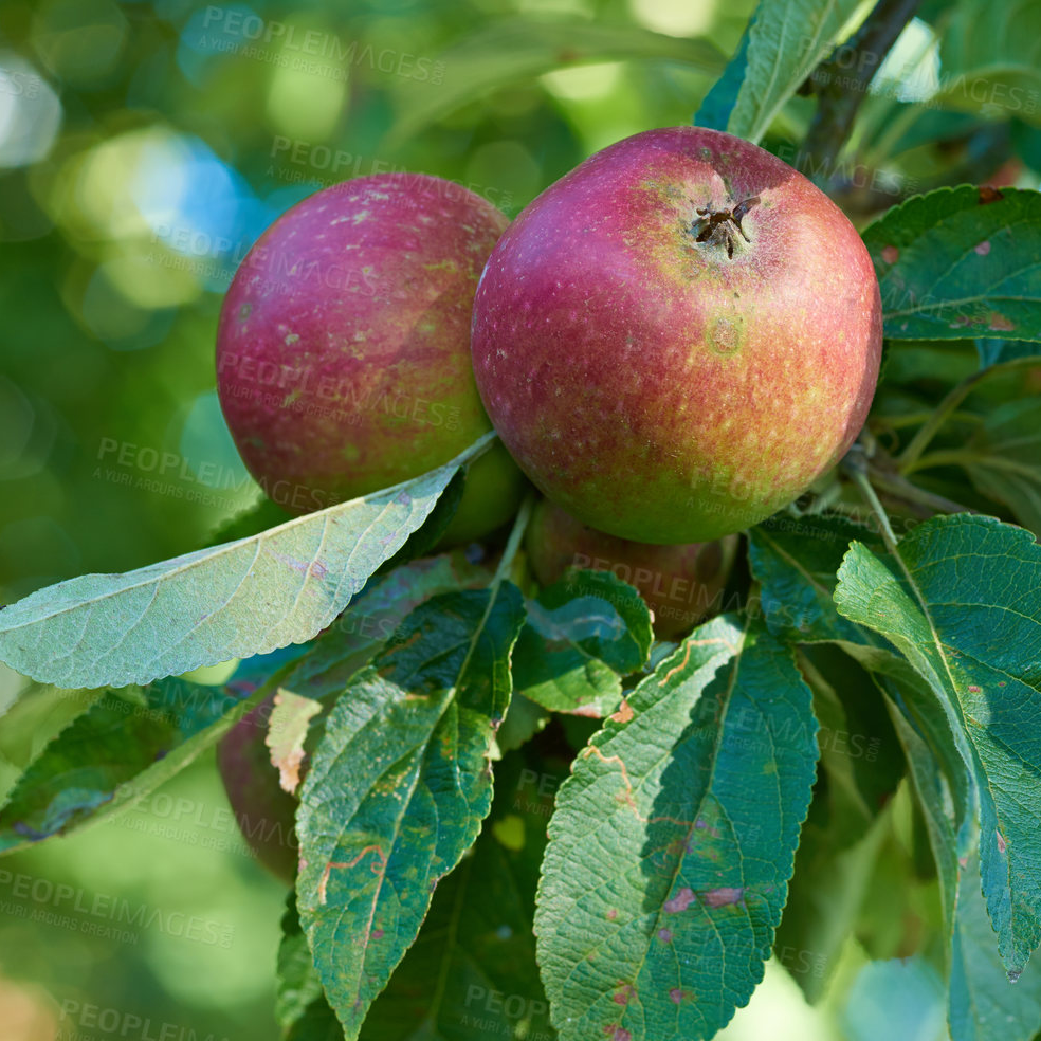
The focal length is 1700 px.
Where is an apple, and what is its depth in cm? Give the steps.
Pixel: (677, 338)
Edges: (552, 498), (801, 176)
Size in the image = sqrt((801 - 552)^2 + (498 - 176)^2) = 407 px
Physical size ≈ 7.2 cm
Distance = focal length * physical size / size in the image = 1700 * 7.2 / 407 = 30.1 cm
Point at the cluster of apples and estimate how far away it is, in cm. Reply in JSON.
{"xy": [612, 384], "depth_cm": 29.6}
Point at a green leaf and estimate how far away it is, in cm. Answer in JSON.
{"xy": [206, 597], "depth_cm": 29.1}
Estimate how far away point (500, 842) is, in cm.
36.5
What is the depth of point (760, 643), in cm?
32.2
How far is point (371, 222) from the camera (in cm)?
33.8
